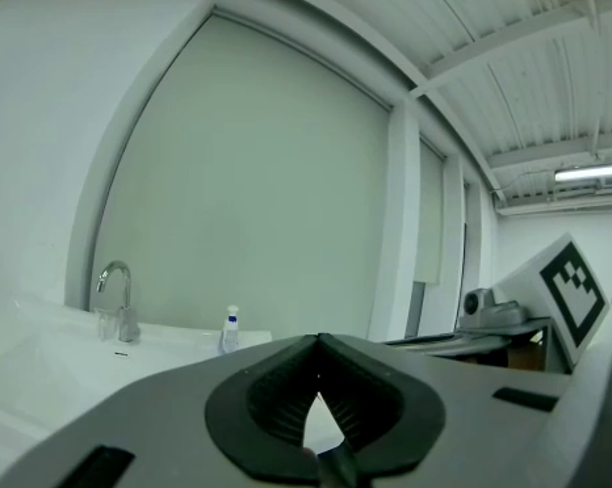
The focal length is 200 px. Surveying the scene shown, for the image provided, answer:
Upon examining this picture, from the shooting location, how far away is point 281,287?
93.5cm

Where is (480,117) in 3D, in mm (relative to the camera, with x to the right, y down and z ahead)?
(1750, -1300, 1385)

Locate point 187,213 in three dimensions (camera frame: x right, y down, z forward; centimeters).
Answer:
(-48.4, -12.5, 73.9)

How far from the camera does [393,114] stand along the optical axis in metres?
1.361

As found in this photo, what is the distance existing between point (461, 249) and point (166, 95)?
2450 millimetres

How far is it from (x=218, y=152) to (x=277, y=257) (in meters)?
0.550

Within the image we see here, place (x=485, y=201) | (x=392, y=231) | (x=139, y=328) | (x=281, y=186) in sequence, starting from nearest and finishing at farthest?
(x=139, y=328)
(x=281, y=186)
(x=392, y=231)
(x=485, y=201)

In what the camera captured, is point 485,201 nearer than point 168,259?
No

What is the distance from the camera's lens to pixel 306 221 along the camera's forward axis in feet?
3.307

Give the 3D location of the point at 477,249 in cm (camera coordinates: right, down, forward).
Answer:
(214.3, 7.5, 199.5)

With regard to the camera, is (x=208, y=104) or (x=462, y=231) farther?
(x=462, y=231)

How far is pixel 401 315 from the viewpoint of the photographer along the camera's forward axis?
1162 mm

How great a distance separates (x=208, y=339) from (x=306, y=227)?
2.189 ft

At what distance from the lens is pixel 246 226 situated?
86.0 cm

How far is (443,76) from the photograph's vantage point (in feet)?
3.331

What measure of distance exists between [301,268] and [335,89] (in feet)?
3.912

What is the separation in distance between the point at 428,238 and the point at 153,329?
6.532 ft

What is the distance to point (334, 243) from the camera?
3.579 feet

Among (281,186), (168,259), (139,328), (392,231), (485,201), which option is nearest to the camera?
(139,328)

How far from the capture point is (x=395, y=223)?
1.229 metres

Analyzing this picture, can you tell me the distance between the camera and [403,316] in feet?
3.854

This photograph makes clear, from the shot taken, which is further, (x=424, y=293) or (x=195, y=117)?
(x=424, y=293)

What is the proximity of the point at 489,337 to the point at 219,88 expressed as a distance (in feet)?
3.965
